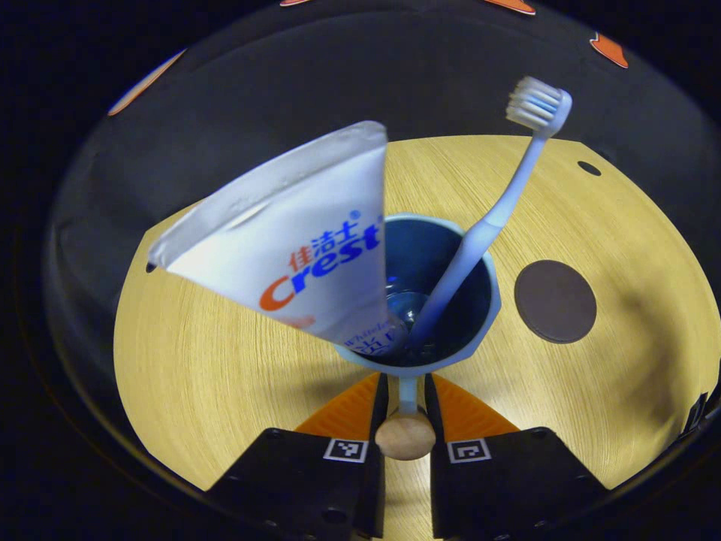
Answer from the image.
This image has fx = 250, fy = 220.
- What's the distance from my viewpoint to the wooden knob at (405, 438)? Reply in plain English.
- The camera sees the wooden knob at (405, 438) at a depth of 6.6cm.
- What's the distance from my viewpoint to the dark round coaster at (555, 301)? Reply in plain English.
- The camera sees the dark round coaster at (555, 301) at a depth of 17.9cm.
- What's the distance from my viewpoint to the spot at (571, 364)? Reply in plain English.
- The camera sees the spot at (571, 364) at a depth of 14.0cm.
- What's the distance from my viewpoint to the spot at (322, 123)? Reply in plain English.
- The camera sees the spot at (322, 123) at a depth of 33.1cm.
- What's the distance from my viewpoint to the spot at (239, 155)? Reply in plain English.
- The camera sees the spot at (239, 155) at a depth of 35.1cm.
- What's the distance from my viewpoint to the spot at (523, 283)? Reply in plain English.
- The camera sees the spot at (523, 283) at a depth of 19.8cm.
